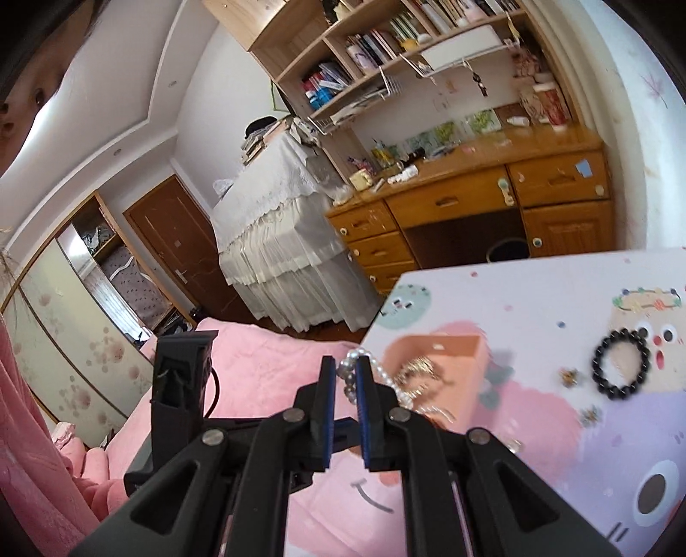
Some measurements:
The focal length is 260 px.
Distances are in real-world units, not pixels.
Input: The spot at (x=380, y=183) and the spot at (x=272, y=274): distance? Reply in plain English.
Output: The real-world distance between the spot at (x=380, y=183) and the spot at (x=272, y=274) is approximately 95 centimeters.
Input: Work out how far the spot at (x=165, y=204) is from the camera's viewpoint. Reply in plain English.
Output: The spot at (x=165, y=204) sits 272 centimeters from the camera.
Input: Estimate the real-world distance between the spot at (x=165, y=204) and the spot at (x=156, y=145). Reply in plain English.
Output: The real-world distance between the spot at (x=165, y=204) and the spot at (x=156, y=145) is approximately 82 centimeters.
